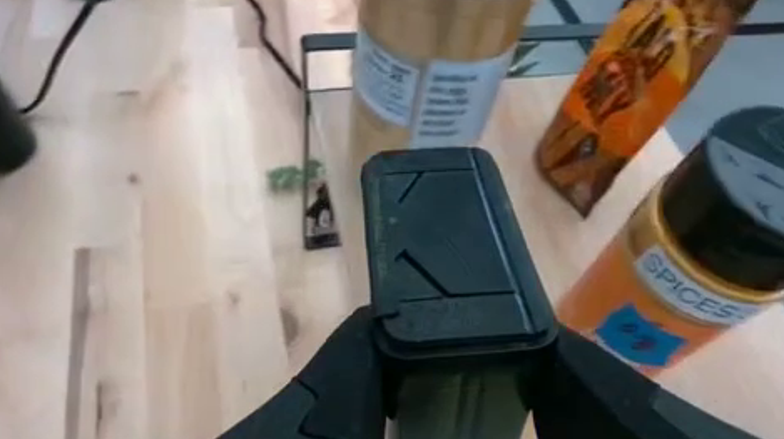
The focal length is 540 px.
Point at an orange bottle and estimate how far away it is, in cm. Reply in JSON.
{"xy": [758, 211], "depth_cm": 12.7}
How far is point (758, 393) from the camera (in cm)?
22.6
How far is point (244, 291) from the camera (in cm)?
37.5
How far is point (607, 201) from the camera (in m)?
0.272
